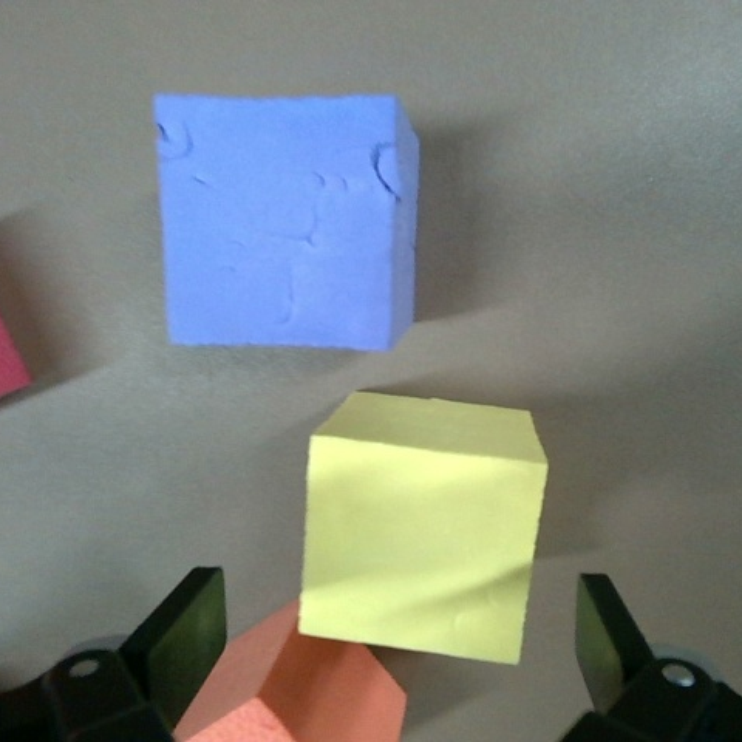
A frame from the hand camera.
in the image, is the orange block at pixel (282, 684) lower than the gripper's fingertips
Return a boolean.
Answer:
True.
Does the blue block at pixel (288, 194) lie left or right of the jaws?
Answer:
The blue block at pixel (288, 194)? left.
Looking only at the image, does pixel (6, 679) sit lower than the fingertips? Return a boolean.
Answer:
True.
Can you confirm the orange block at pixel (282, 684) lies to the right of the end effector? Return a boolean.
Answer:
false
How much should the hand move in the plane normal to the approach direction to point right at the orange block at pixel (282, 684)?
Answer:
The sideways and vertical offset from the gripper's axis to the orange block at pixel (282, 684) is 0.039 m to the left and 0.035 m down.
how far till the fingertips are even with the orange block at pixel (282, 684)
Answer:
Something like 0.018 m.
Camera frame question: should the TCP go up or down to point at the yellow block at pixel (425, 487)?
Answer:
It has to go up to point at the yellow block at pixel (425, 487).
